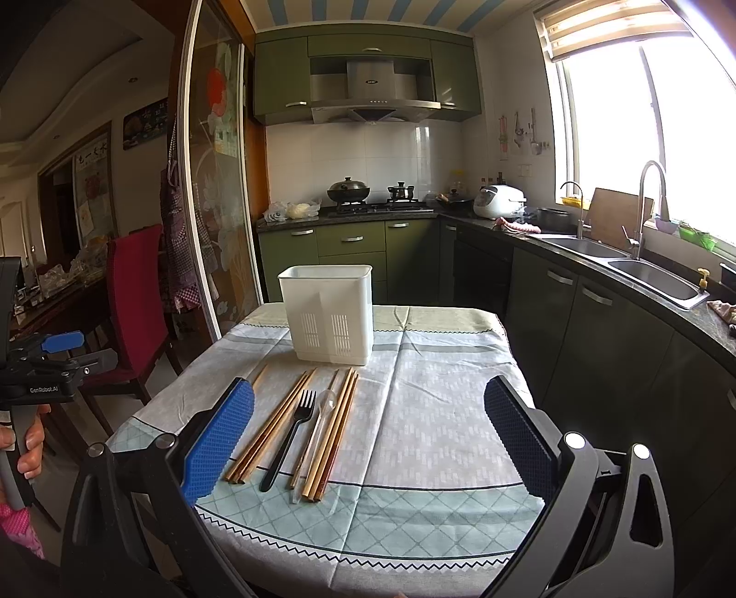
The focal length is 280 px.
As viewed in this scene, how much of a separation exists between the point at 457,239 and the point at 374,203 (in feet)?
2.902

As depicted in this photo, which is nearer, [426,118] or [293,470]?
[293,470]

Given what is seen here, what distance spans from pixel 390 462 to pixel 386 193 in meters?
2.330

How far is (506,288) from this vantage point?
3.919 ft

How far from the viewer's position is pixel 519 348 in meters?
1.135

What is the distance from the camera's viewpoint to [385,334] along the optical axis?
22.22 inches

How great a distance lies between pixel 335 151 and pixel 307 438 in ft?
7.615

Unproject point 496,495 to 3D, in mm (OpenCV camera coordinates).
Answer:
(139, 204, 227)

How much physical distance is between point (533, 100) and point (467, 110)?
0.605 meters

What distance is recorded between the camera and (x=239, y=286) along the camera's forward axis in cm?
146.6

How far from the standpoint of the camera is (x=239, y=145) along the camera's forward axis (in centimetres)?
144.9

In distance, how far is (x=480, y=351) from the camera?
1.577ft

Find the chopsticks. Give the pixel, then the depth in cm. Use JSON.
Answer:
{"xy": [272, 430], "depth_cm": 33.9}

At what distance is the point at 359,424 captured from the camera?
351mm

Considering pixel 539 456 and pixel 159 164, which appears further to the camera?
pixel 159 164

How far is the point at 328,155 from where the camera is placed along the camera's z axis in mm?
2137

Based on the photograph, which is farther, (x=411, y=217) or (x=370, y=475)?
(x=411, y=217)

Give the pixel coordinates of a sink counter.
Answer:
(644, 272)

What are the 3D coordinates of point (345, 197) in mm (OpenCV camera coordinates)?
(-147, -767, 1948)
